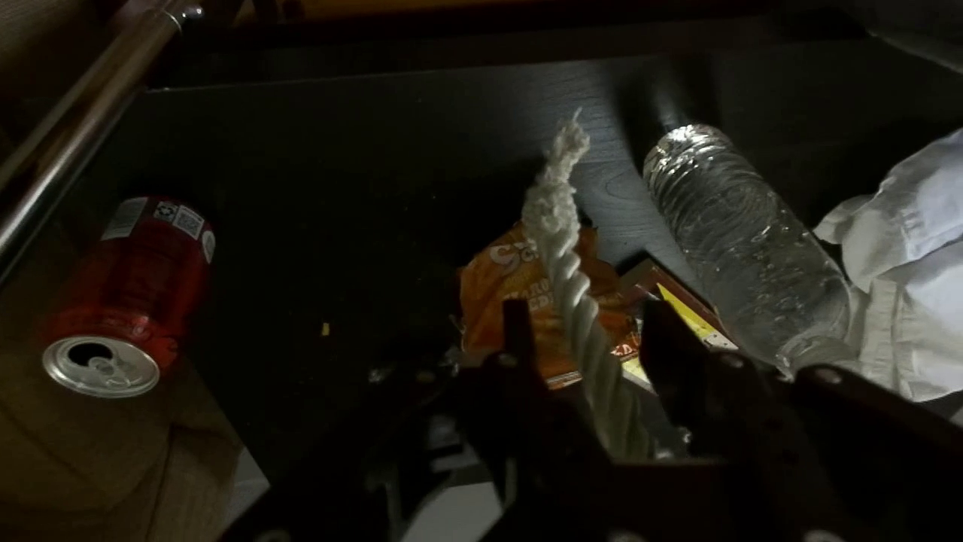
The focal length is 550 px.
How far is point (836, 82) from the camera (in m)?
0.371
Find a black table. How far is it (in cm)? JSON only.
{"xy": [323, 173], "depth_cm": 37.0}
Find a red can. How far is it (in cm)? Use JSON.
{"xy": [136, 279], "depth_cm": 30.7}
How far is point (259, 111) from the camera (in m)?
0.336
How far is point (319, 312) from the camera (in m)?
0.458
